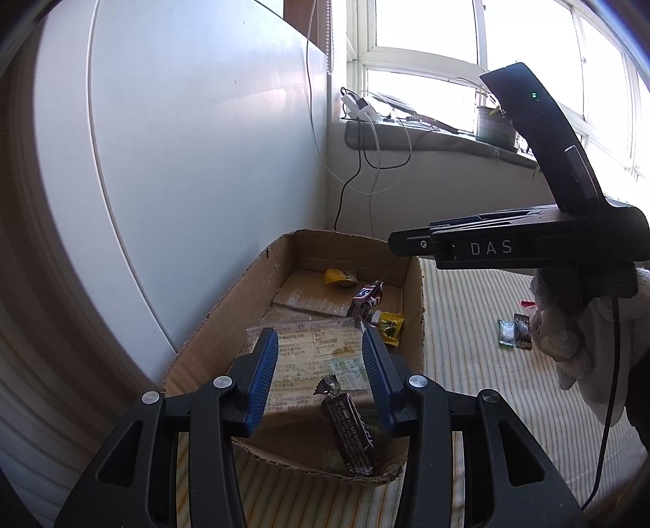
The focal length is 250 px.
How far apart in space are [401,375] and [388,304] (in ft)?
0.734

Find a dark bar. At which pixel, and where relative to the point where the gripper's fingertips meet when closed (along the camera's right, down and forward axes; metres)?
(347,435), offset (0.017, 0.063, -0.006)

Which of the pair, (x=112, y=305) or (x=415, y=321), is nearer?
(x=112, y=305)

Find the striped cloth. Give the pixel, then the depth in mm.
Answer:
(466, 365), 218 mm

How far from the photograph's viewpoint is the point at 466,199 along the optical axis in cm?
59.2

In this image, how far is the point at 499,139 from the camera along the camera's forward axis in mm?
505

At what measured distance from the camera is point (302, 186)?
1.553 feet

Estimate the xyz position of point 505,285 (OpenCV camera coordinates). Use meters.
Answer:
(0.298, 0.025, 0.321)

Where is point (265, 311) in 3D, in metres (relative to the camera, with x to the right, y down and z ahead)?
(-0.063, 0.048, 0.283)

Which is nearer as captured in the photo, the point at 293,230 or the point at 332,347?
the point at 332,347

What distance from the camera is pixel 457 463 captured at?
13.5 centimetres

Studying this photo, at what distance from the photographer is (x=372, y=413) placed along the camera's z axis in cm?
15.6

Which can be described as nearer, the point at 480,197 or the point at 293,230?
the point at 293,230

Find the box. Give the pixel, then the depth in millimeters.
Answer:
(228, 320), 219 millimeters

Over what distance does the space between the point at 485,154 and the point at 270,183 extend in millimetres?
582

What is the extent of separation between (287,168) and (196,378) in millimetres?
334

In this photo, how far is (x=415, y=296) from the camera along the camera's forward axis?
24.2cm

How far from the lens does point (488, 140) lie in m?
0.527

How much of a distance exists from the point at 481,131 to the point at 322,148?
490 millimetres

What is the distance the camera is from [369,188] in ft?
2.100
